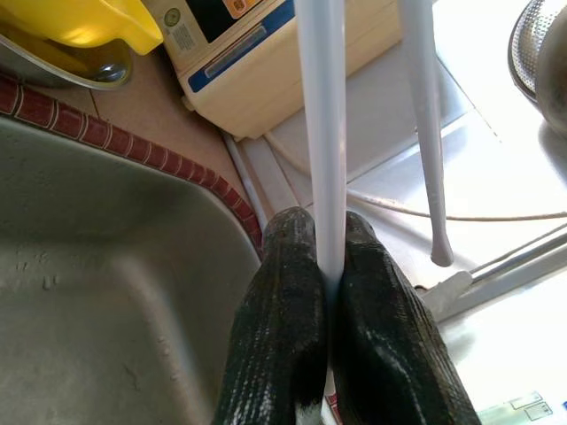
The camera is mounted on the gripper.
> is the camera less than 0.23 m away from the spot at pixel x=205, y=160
no
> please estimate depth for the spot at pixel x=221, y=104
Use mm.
355 mm
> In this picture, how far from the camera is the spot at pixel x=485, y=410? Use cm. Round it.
34 cm
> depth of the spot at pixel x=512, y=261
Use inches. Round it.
14 in
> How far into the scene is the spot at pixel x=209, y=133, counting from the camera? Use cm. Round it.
41 cm
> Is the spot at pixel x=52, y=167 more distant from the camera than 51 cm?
no
